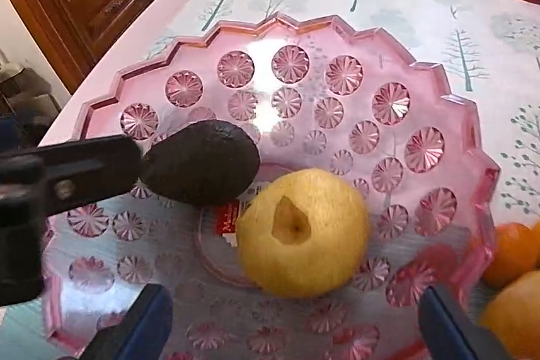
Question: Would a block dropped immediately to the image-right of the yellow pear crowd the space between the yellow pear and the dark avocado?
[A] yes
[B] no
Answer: [B]

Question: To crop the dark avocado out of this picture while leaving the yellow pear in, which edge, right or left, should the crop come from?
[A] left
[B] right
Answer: [A]

